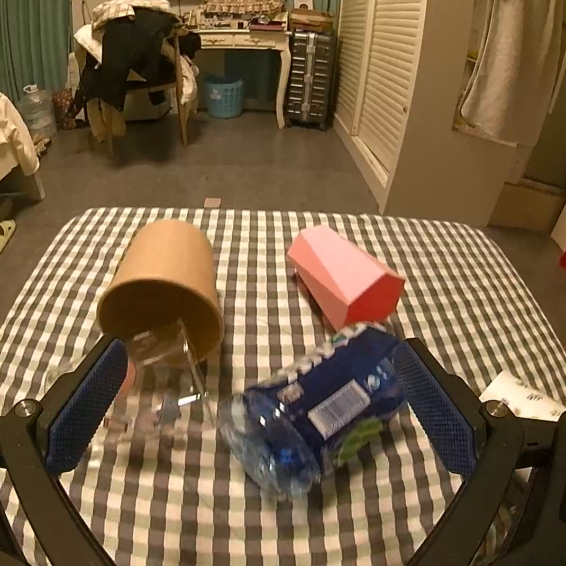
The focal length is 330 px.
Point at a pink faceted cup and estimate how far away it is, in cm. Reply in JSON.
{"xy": [346, 276], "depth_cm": 24.0}
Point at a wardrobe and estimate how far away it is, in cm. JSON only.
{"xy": [404, 44], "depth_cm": 112.9}
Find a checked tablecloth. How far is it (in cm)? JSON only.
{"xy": [457, 287], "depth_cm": 31.4}
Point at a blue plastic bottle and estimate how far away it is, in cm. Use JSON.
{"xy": [315, 409], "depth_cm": 14.6}
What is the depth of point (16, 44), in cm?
209.0
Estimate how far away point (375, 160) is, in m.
1.566
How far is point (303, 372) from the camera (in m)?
0.165
